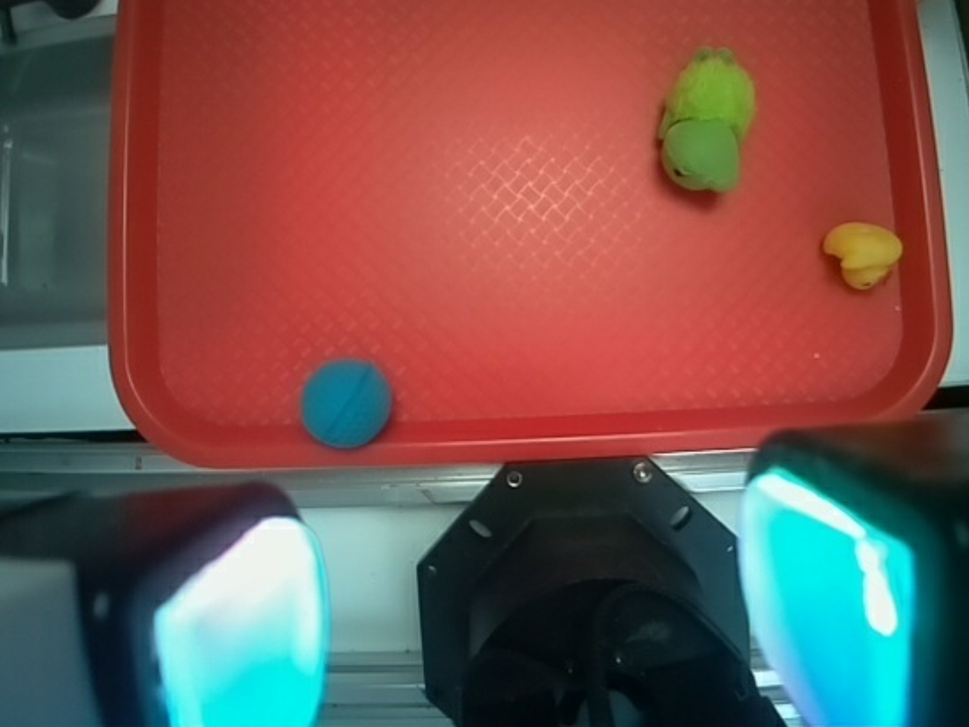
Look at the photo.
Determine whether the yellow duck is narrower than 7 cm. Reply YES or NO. YES
